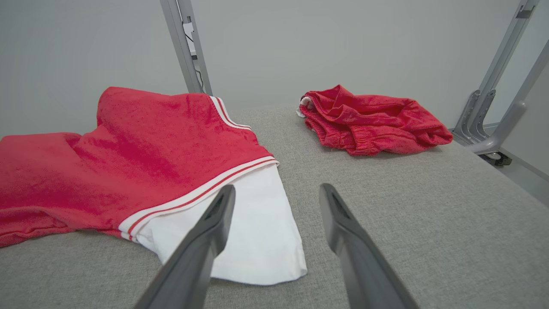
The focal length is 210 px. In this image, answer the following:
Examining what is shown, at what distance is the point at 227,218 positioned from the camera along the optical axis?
89 mm

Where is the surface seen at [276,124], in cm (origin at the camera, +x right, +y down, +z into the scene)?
(0.3, -7.2, 32.2)

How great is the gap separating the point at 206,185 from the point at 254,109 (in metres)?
0.227

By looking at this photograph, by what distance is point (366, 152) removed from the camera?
237mm

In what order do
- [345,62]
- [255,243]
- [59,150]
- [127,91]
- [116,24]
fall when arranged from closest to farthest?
[255,243], [59,150], [127,91], [116,24], [345,62]

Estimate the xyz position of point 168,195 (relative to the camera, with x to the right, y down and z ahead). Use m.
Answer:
(-0.095, 0.021, 0.191)

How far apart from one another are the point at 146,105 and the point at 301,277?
0.260m

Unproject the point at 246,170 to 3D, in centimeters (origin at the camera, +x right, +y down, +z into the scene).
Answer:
(-2.7, -0.2, 21.2)

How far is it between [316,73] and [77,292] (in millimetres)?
700

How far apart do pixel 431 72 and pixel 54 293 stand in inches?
38.79

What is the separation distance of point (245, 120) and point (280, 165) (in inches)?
5.49

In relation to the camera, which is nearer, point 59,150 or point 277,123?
point 59,150

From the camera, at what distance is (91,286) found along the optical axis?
0.143 meters

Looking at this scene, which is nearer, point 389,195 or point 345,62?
point 389,195

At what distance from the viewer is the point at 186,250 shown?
0.067 metres

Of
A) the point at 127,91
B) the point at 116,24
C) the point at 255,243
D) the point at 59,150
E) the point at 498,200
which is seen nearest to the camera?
the point at 255,243

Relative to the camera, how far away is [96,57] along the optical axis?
0.535 metres

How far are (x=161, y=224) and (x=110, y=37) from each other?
617mm

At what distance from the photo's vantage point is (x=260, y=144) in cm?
27.2

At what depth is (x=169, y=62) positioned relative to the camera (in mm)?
572

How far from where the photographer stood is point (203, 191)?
195 millimetres

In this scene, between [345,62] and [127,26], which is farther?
[345,62]

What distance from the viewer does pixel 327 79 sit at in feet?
2.206
